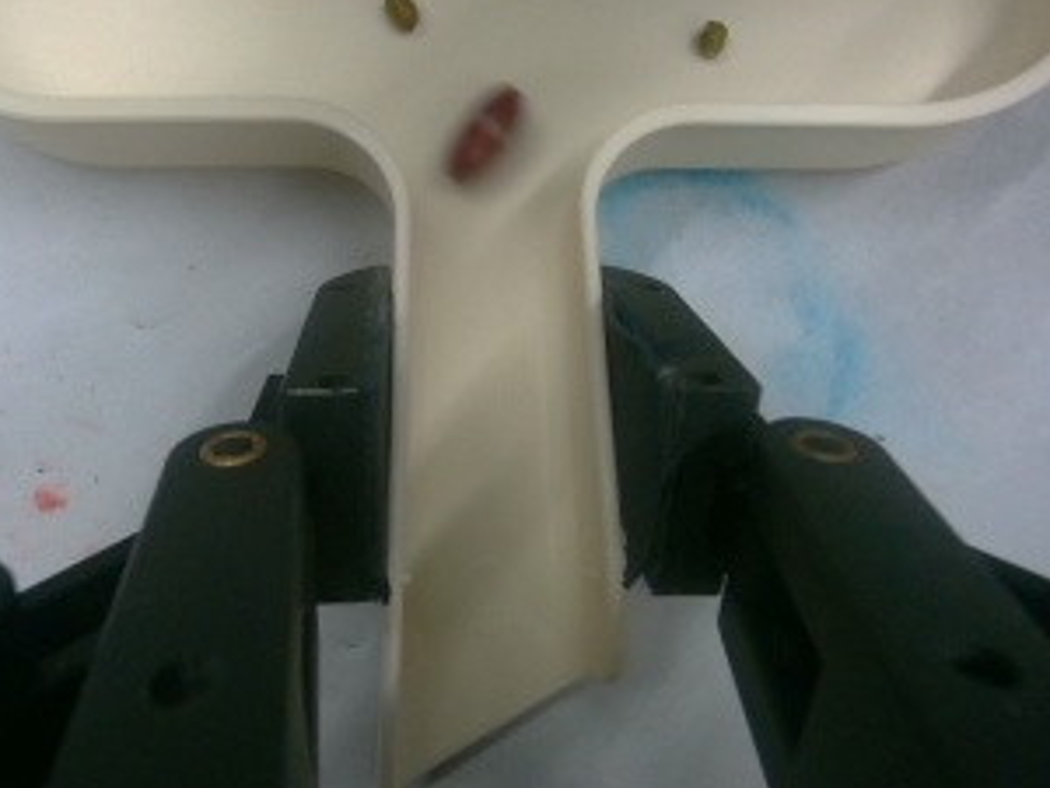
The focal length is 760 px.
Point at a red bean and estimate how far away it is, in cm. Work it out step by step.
Position in the image: (481, 141)
Opposite edges: (453, 177), (516, 93)
Size in pixels = sqrt((516 - 453)^2 + (177 - 93)^2) = 105 px
Physical size ≈ 1.6 cm
Depth = focal length * physical size / size in pixels = 760 * 1.6 / 105 = 11.6 cm
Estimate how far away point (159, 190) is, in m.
0.12
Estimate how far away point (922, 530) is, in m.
0.06
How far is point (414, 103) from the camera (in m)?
0.11
